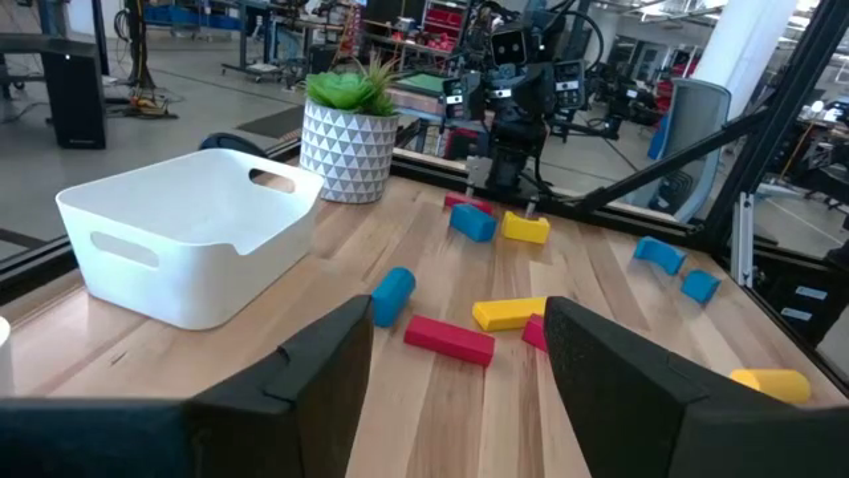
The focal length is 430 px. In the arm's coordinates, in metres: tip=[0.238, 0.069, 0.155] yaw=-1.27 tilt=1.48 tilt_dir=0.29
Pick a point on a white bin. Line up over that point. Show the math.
White bin: pixel (214, 251)
Spot straight below the gripper: below the picture
Offset right in the picture: about -0.148 m
Offset up in the picture: about 0.179 m
Picture right, in the arm's axes = (cos(yaw), sin(yaw)) = (cos(-1.27), sin(-1.27)) = (0.296, -0.955)
Picture up, in the arm's axes = (-sin(yaw), cos(yaw)) = (0.955, 0.296)
Move = offset right * picture right + offset up * picture up = -0.148 * (0.296, -0.955) + 0.179 * (0.955, 0.296) = (0.127, 0.194) m
Target = tip + move = (0.238, 0.069) + (0.127, 0.194) = (0.365, 0.263) m
Length of the move = sqrt(0.127^2 + 0.194^2) = 0.232 m
Lined up before the move (within 0.02 m)? 0.232 >= 0.02, so no
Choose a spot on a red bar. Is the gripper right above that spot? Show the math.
Red bar: pixel (431, 333)
Spot straight below the gripper: below the picture
Offset right in the picture: about 0.021 m
Offset up in the picture: about 0.208 m
Picture right, in the arm's axes = (cos(yaw), sin(yaw)) = (cos(-1.27), sin(-1.27)) = (0.296, -0.955)
Picture up, in the arm's axes = (-sin(yaw), cos(yaw)) = (0.955, 0.296)
Move = offset right * picture right + offset up * picture up = 0.021 * (0.296, -0.955) + 0.208 * (0.955, 0.296) = (0.205, 0.042) m
Target = tip + move = (0.238, 0.069) + (0.205, 0.042) = (0.443, 0.111) m
Length of the move = sqrt(0.205^2 + 0.042^2) = 0.209 m
Lined up (within 0.02 m)? 0.209 >= 0.02, so no
